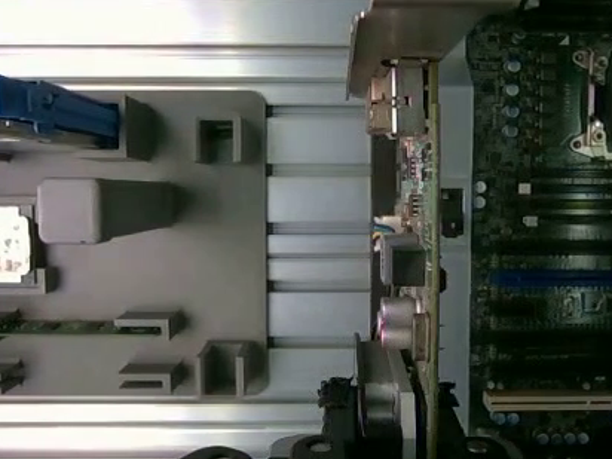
The estimated depth of point (x=462, y=143) from the camera is 9.0 inches.
The estimated depth of point (x=605, y=370) from the camera is 14.9 inches.
The estimated depth of point (x=407, y=42) from the camera is 4.4 inches.
